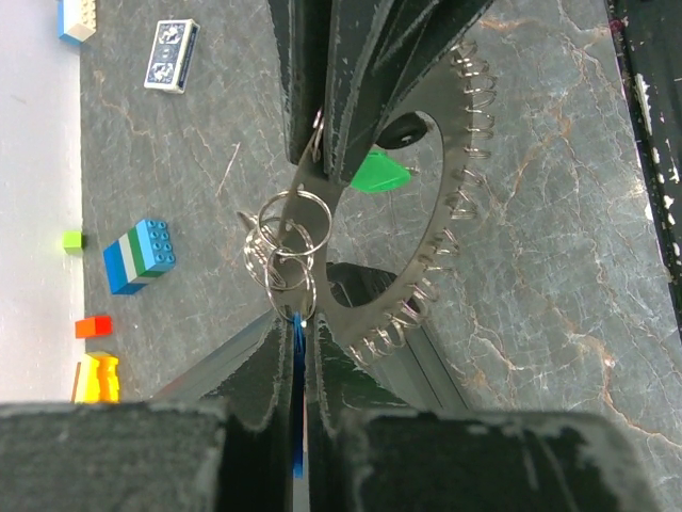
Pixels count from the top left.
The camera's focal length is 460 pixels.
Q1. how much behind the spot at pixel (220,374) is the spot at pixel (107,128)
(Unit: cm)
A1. 28.0

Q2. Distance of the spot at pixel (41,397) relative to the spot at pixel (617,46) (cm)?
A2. 77.2

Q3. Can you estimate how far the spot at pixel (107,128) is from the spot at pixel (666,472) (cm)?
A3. 75.2

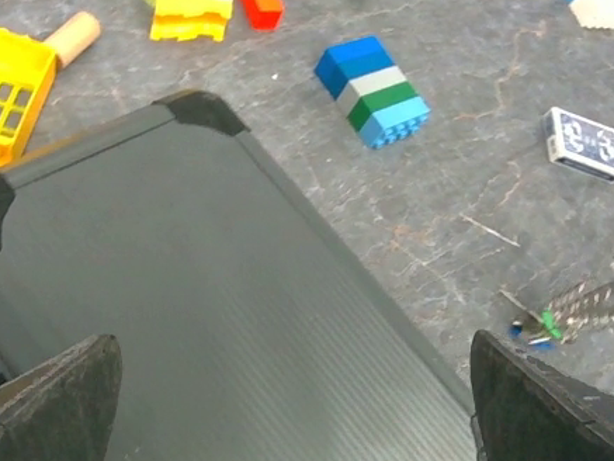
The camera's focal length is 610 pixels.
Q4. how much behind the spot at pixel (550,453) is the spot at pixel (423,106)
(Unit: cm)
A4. 48.9

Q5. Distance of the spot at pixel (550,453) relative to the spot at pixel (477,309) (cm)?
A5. 45.5

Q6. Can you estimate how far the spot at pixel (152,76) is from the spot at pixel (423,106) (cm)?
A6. 25.1

